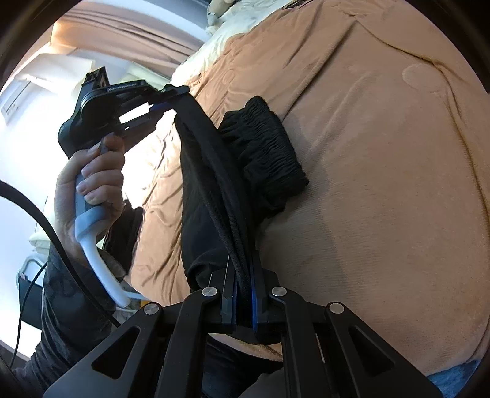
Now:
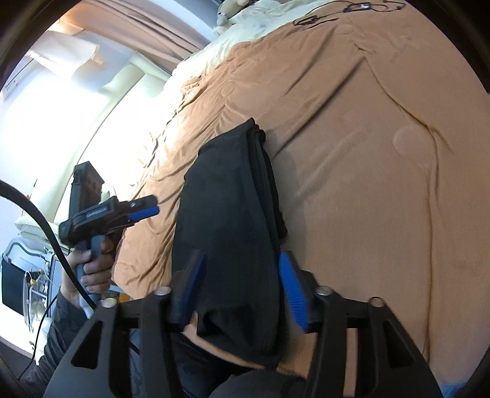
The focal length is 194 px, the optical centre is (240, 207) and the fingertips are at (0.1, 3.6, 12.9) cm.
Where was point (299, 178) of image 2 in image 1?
[315, 129]
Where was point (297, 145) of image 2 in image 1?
[307, 101]
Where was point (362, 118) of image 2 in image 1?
[367, 65]
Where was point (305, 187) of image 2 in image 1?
[324, 135]
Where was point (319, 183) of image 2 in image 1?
[338, 128]
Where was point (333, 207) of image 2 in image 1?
[360, 148]
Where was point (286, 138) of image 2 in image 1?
[294, 97]
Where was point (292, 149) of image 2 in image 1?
[303, 106]
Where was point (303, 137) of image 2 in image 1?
[311, 93]
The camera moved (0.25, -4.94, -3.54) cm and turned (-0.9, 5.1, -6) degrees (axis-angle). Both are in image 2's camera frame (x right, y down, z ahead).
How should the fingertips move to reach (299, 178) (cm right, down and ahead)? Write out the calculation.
In image 1: (315, 129)
Lens distortion: too large to triangulate
Estimated depth ≈ 24.6 cm
Right of the camera ≈ 7.7 cm
Down from the camera ≈ -3.8 cm
Offset = (right, down, depth) − fingertips = (7.7, -3.8, 24.6) − (0.1, 3.6, 12.9) = (7.6, -7.4, 11.7) cm
If I closed now, would that point be between the fingertips? no
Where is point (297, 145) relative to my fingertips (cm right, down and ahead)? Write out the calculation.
In image 1: (307, 101)
Lens distortion: too large to triangulate
Estimated depth ≈ 26.8 cm
Right of the camera ≈ 8.4 cm
Down from the camera ≈ -9.2 cm
Offset = (right, down, depth) − fingertips = (8.4, -9.2, 26.8) − (0.1, 3.6, 12.9) = (8.3, -12.8, 13.9) cm
If I closed now, would that point be between the fingertips? no
